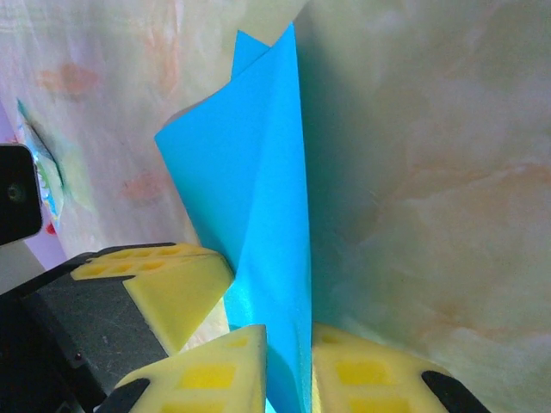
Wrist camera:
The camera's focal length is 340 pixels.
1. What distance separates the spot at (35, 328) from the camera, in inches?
Around 5.1 in.
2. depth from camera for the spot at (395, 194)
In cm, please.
It's roughly 7.8 cm from the lens.
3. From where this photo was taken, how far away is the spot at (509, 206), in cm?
Estimated at 6.2 cm.
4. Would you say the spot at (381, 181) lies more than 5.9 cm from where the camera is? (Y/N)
Y
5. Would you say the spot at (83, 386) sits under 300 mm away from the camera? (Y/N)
Y
